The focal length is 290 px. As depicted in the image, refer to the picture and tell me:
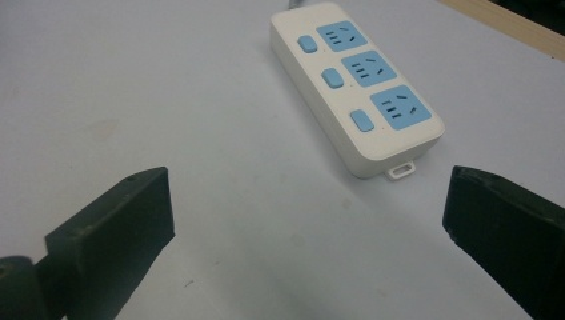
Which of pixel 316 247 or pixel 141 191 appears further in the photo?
pixel 316 247

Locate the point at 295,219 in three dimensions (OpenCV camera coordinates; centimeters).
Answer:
(0.9, 4.0, 19.2)

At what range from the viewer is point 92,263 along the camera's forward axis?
6.0 cm

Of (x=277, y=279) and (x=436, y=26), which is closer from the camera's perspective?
(x=277, y=279)

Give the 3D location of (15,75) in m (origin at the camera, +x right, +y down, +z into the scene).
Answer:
(-0.225, -0.071, 0.243)

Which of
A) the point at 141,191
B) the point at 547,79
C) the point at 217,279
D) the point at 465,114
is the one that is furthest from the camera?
the point at 547,79

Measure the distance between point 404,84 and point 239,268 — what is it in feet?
0.58

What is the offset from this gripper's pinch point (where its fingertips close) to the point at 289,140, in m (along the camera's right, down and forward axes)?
(-0.003, -0.021, 0.112)

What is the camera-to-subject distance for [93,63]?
0.26 m

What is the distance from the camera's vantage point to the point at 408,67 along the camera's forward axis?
10.79 inches

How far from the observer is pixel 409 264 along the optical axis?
18.1 cm

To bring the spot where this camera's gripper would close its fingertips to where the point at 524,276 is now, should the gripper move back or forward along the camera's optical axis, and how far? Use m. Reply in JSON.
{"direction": "back", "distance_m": 0.043}

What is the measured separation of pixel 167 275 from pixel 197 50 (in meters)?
0.20

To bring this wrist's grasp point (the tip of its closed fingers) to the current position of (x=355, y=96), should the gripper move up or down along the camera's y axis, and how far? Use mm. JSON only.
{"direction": "up", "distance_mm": 53}

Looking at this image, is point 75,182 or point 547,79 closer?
point 75,182

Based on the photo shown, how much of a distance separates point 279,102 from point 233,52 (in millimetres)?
73

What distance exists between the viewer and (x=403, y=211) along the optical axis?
199mm

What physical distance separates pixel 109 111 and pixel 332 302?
21.5 cm

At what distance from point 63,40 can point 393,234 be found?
0.33 metres

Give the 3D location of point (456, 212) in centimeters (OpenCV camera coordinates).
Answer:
(5.3, 1.6, 8.8)

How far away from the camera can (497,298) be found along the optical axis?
17.4cm

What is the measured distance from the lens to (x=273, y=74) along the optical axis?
260 millimetres

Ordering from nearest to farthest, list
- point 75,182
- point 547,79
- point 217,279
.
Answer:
point 217,279, point 75,182, point 547,79

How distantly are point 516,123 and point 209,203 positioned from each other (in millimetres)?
261

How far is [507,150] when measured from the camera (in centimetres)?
23.1

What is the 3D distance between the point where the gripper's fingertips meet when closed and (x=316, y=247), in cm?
8.8

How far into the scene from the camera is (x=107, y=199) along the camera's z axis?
0.07 m
